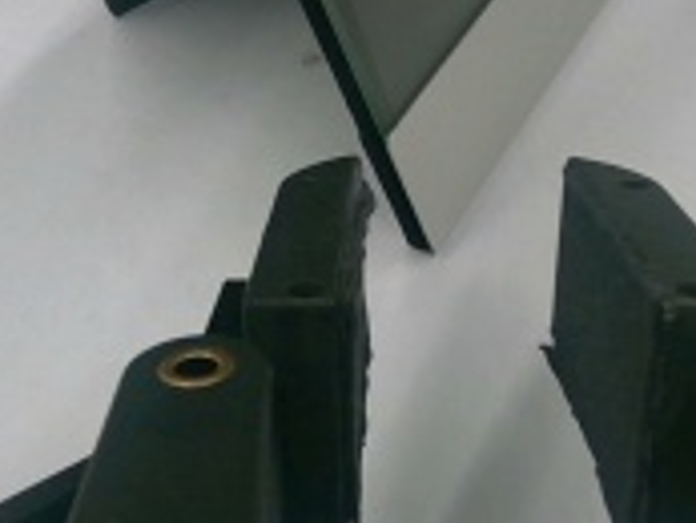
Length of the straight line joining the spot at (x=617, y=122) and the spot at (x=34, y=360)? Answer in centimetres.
11 centimeters
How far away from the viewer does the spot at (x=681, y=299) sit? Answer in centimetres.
8 centimeters
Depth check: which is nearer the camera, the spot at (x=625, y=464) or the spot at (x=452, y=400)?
the spot at (x=625, y=464)
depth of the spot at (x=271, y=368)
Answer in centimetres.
8 centimeters
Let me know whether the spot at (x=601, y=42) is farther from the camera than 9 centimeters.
yes
